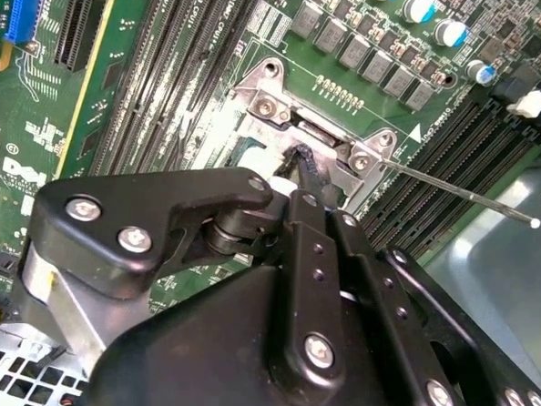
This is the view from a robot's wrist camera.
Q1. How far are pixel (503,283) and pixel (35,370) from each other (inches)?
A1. About 11.4 inches.

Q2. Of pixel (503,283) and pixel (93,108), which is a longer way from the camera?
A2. Pixel (503,283).

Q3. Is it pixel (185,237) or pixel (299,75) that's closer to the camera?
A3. Pixel (185,237).

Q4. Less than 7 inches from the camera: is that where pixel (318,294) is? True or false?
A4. True.

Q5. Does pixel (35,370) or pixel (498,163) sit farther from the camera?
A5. Pixel (35,370).

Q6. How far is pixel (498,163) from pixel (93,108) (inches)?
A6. About 6.5 inches.

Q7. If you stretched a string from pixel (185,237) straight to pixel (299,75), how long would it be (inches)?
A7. About 3.1 inches.

